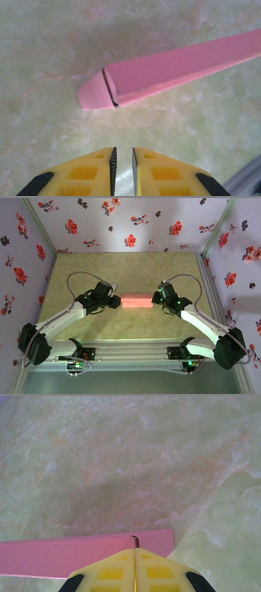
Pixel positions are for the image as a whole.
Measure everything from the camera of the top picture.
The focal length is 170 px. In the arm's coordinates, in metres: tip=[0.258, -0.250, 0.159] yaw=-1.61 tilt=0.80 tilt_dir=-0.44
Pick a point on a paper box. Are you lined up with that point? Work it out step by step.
Paper box: pixel (174, 70)
Going straight down, the gripper lands at: (84, 134)
Error right in the picture ≈ 0.043 m
Error up in the picture ≈ 0.052 m
Picture right, in the arm's axes = (cos(yaw), sin(yaw)) = (cos(-1.61), sin(-1.61)) = (-0.039, -0.999)
Picture up, in the arm's axes = (-sin(yaw), cos(yaw)) = (0.999, -0.039)
Move = error right × picture right + error up × picture up = 0.043 × (-0.039, -0.999) + 0.052 × (0.999, -0.039) = (0.050, -0.045) m
Goal = tip + move = (0.258, -0.250) + (0.050, -0.045) = (0.308, -0.295) m
Distance to move = √(0.050² + (-0.045)²) = 0.067 m
Lined up (within 0.02 m)? 0.067 ≥ 0.02, so no
